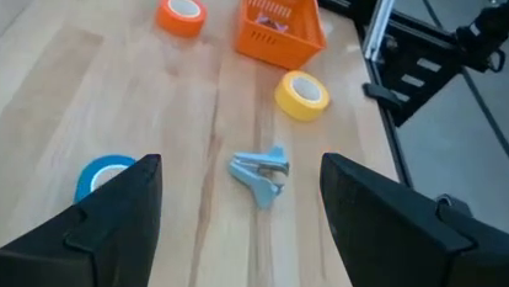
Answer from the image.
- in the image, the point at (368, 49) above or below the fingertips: above
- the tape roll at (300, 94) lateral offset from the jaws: 0.101m right
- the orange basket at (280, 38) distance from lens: 0.488m
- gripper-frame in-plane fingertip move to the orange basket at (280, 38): 0.083m right, 0.044m down
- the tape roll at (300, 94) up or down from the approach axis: down
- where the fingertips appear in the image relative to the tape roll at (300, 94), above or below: below
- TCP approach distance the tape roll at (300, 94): 0.339m
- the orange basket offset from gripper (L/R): 0.083m right
